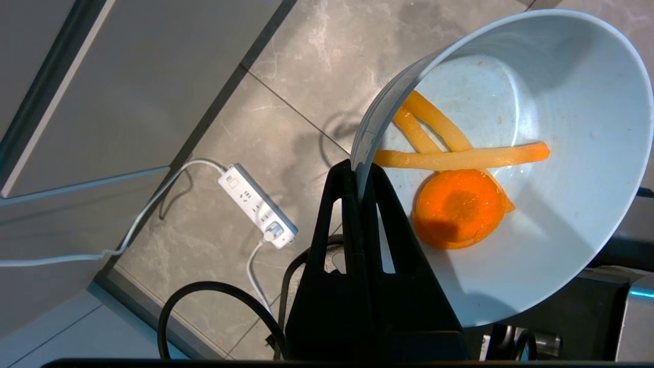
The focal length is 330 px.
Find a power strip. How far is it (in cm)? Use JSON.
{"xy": [237, 182], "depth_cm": 74.7}
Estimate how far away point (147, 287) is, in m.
0.870
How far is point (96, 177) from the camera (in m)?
0.492
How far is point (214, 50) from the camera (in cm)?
52.4
